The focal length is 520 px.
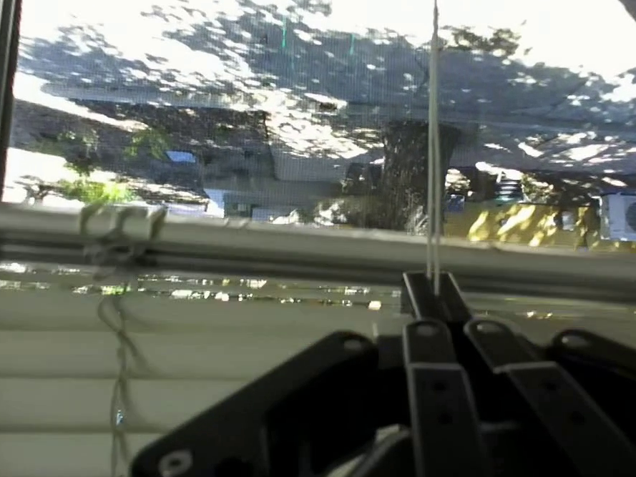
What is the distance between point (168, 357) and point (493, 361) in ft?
0.423

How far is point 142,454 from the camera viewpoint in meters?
0.089

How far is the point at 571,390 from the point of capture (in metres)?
0.095

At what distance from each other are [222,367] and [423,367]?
0.374ft

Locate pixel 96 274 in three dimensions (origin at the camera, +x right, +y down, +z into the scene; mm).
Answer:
(-88, 15, 213)

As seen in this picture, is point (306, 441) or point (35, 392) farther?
point (35, 392)

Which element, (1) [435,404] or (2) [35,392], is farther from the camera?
(2) [35,392]

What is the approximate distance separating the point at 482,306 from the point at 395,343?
0.355ft

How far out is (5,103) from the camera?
0.777 ft

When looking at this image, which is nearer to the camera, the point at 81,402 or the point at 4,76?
the point at 81,402

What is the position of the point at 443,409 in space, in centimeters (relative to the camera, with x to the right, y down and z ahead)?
(2.2, 3.0, 9.1)

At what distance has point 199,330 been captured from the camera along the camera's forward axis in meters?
0.203

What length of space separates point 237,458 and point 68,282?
0.152 meters

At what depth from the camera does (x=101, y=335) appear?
0.199 meters

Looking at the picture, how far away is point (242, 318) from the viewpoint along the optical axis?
206 mm

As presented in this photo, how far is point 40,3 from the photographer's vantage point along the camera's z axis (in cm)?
25.1

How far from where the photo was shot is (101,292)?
0.206m
